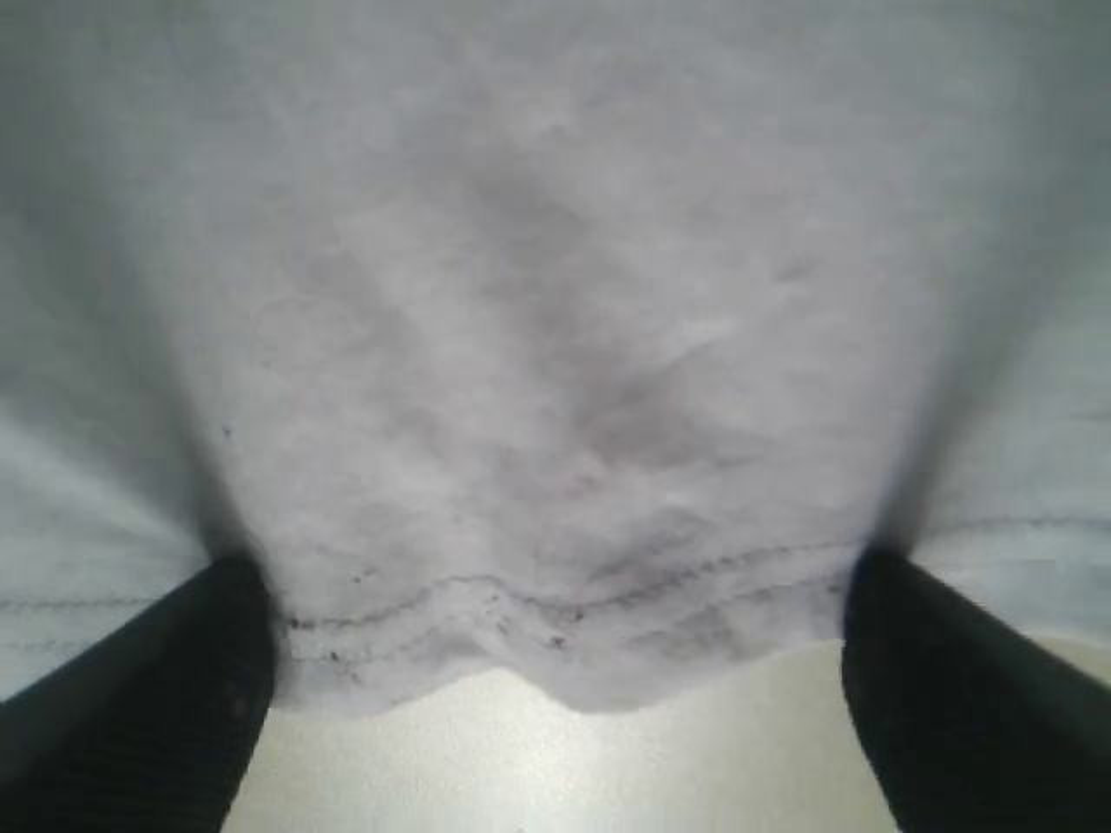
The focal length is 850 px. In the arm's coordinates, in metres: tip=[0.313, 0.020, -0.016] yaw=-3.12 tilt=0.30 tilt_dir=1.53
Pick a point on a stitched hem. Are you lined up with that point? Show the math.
Stitched hem: at (556, 625)
Going straight down, the gripper lands at: (564, 623)
Error right in the image ≈ -0.001 m
Error up in the image ≈ 0.001 m
Image right, in the arm's axes = (cos(yaw), sin(yaw)) = (cos(-3.12), sin(-3.12)) = (-1.000, -0.022)
Image up, in the arm's axes = (-sin(yaw), cos(yaw)) = (0.022, -1.000)
Move = error right × image right + error up × image up = -0.001 × (-1.000, -0.022) + 0.001 × (0.022, -1.000) = (0.001, -0.001) m
New position = tip + move = (0.313, 0.020) + (0.001, -0.001) = (0.314, 0.019) m
Distance to move = √(0.001² + (-0.001)²) = 0.001 m
Lined up (within 0.02 m)? 0.001 < 0.02, so yes
